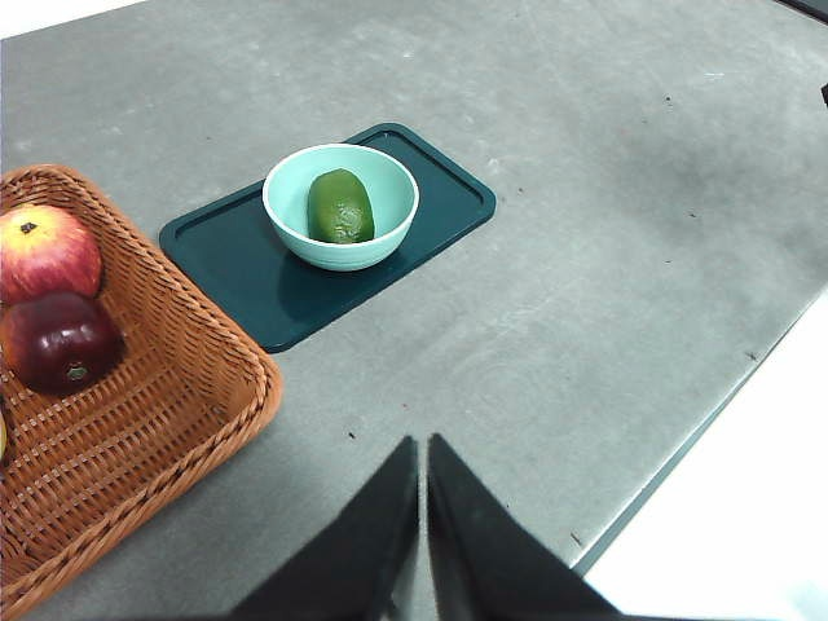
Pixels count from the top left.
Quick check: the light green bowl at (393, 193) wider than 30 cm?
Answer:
No
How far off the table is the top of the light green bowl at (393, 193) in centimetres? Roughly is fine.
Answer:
It reaches 6 cm.
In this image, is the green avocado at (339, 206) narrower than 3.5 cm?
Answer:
No
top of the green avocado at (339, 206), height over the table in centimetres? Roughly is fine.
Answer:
Its top is 5 cm up.
